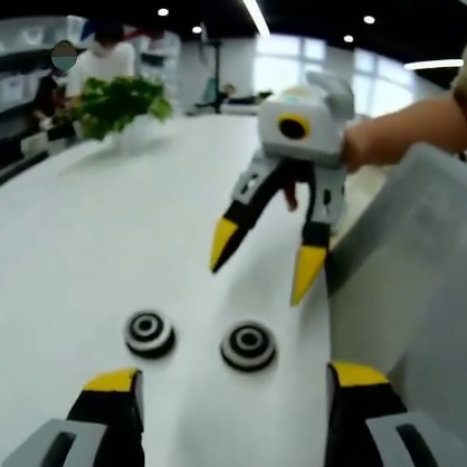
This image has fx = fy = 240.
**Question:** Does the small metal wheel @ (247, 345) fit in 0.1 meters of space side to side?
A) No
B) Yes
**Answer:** B

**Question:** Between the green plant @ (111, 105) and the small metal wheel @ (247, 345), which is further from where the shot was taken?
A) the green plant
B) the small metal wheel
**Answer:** A

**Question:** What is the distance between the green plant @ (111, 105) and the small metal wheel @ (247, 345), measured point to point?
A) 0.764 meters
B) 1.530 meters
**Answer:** A

